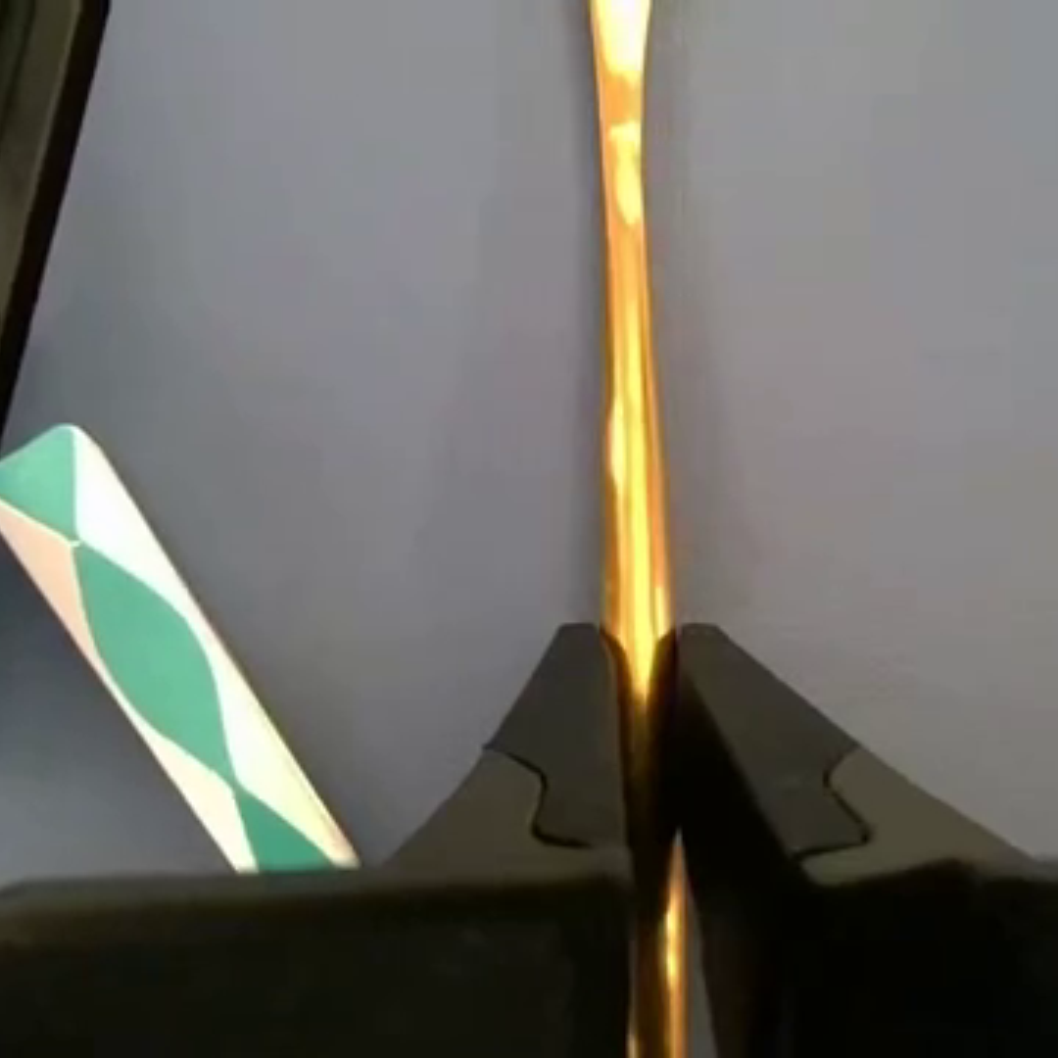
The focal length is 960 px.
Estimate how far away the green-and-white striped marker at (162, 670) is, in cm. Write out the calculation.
True span: about 1.3 cm
Edge pixels: (117, 701), (218, 634)
Apparent span = sqrt((218 - 117)^2 + (701 - 634)^2) = 121 px
Distance from the camera = focal length * true span / apparent span = 960 * 1.3 / 121 = 10.3 cm
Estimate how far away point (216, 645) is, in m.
0.111
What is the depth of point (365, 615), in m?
0.120
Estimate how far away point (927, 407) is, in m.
0.124
